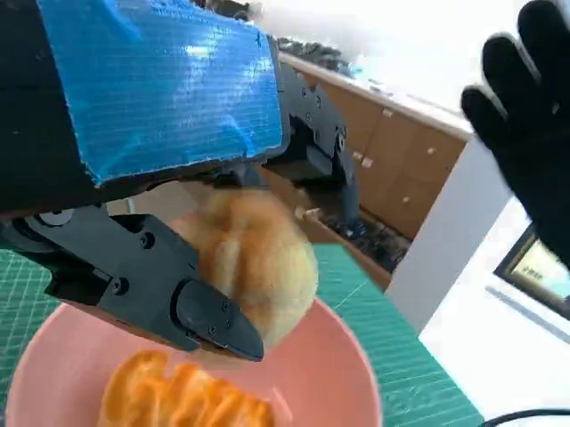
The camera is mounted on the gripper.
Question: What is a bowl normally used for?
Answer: Holding food

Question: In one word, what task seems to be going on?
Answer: Grasping

Question: Find the distance between the bowl at [329, 374] and the camera. (Unit: cm) Leave out the unit.
Answer: 26.4

Question: Where along the depth axis is the round bread at [253, 259], counting from the camera? (Unit: cm) Leave out the unit.
Answer: 12.6

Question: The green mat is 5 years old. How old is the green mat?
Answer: 5 years

Question: Work out which of the point at [73, 374] and the point at [426, 82] is closer to the camera.
Answer: point at [73, 374]

Question: hey which is further back, the point at [512, 250] or the point at [64, 374]
Answer: point at [512, 250]

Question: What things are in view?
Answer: A black robot gripper with blue tape, a round bread-like item, a pink bowl with an orange item in it, a green mat and brown cabinets are in view.

